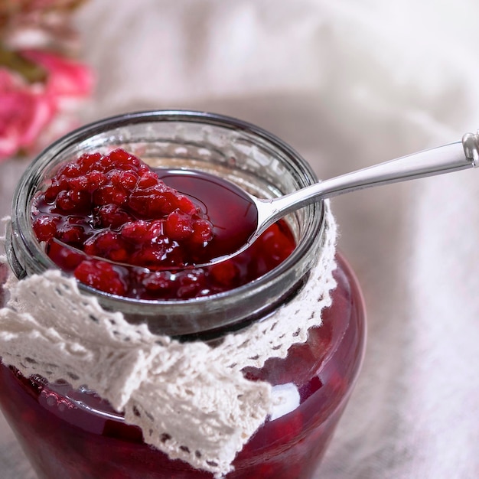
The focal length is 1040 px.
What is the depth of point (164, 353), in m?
0.196
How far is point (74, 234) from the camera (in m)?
0.215
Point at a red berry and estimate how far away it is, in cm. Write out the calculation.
Location: (101, 276)
Endpoints: (77, 266), (126, 288)
Apparent size = √((126 − 77)² + (288 − 266)²) = 54 px
True size ≈ 1.0 cm
Depth = focal length × true size / apparent size = 1040 × 1.0 / 54 = 19.3 cm
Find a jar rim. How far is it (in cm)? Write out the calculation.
Location: (170, 304)
Endpoints: (14, 206), (317, 247)
Apparent size = √((317 − 14)² + (247 − 206)²) = 306 px
True size ≈ 6.2 cm
Depth = focal length × true size / apparent size = 1040 × 6.2 / 306 = 21.1 cm
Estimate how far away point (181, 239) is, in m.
0.212
